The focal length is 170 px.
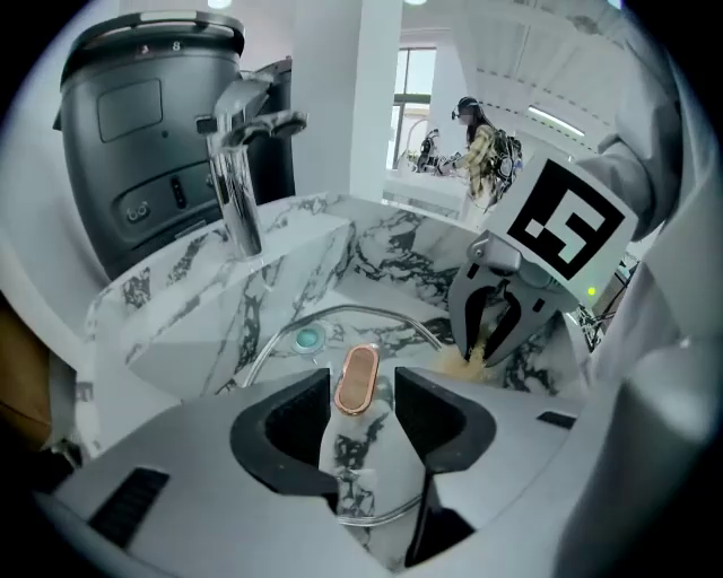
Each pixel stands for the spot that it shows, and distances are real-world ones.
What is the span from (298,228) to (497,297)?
366 mm

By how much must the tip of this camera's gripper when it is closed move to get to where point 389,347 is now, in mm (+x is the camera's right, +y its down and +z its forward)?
(39, 44, 154)

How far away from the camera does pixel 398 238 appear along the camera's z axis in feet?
1.00

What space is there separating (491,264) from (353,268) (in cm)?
32.1

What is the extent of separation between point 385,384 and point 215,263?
290 millimetres

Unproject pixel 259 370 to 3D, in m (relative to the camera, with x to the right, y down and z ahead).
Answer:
(-0.152, 0.128, 0.221)

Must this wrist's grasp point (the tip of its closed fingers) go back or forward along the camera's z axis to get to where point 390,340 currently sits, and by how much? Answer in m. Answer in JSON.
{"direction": "forward", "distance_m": 0.164}

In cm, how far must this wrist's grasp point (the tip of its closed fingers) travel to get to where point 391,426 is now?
14.2

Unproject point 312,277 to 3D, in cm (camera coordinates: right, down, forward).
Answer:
(-8.2, -1.7, 28.7)

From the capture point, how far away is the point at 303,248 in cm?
24.2

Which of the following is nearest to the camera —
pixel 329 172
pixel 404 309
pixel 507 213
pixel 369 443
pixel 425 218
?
pixel 507 213

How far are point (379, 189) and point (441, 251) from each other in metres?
0.42

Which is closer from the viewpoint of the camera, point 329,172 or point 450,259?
point 450,259

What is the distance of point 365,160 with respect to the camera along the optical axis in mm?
431

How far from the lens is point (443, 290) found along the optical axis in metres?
0.30

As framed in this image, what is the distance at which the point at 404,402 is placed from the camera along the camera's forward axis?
0.310 feet

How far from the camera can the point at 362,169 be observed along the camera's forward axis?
44.0 cm

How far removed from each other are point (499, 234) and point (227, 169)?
0.820ft

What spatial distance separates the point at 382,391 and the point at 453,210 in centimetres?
61.3

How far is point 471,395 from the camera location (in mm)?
62

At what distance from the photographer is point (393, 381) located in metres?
0.22

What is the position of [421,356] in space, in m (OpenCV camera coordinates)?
(0.099, 0.111, 0.252)

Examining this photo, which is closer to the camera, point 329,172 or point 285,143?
point 329,172

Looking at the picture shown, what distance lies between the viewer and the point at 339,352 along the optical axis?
25.4cm

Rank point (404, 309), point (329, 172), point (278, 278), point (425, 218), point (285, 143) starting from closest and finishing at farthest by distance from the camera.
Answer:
1. point (278, 278)
2. point (425, 218)
3. point (404, 309)
4. point (329, 172)
5. point (285, 143)

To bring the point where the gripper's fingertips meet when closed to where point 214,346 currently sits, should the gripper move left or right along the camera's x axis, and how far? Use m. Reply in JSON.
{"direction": "left", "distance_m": 0.188}

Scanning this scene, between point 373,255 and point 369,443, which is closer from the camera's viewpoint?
point 369,443
